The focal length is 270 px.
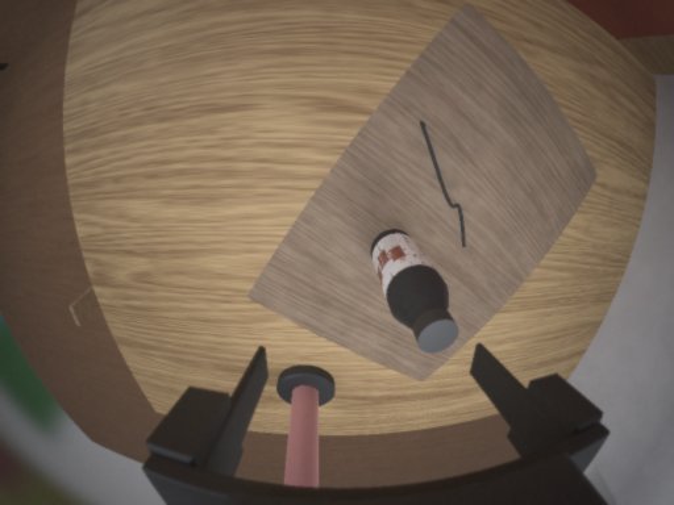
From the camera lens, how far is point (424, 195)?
27.9 centimetres

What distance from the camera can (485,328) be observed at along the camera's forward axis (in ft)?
1.19

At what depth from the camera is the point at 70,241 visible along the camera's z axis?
4.032 feet

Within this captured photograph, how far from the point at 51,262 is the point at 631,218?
2.96m

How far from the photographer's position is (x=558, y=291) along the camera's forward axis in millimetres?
347

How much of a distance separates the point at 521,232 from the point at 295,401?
0.39 m

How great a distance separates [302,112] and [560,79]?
335 mm

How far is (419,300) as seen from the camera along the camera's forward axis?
0.18 m

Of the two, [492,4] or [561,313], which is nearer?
[492,4]

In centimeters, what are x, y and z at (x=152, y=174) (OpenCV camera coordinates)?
(-21.3, -9.0, 25.4)

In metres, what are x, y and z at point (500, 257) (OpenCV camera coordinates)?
(0.216, 0.006, 0.314)

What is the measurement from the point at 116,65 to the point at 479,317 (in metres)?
0.59

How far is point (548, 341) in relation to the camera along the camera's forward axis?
0.40 m

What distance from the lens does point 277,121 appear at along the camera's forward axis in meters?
0.24

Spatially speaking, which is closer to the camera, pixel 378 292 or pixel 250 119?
pixel 250 119

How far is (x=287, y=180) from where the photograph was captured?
0.27 meters

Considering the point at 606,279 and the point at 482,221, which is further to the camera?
the point at 606,279
